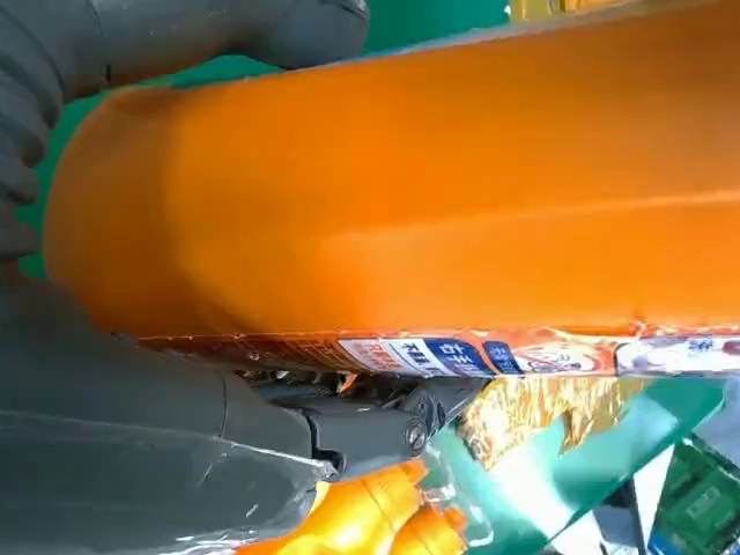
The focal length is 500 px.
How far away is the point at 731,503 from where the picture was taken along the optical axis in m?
2.218

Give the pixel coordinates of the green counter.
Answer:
[583,461]

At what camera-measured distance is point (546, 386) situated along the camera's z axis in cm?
45.5

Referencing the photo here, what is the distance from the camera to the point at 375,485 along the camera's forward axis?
1.091ft

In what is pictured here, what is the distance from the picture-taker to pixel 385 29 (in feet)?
0.725

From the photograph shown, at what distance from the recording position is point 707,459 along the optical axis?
234.6 centimetres

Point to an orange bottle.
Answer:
(489,198)

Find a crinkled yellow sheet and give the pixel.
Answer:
[538,405]
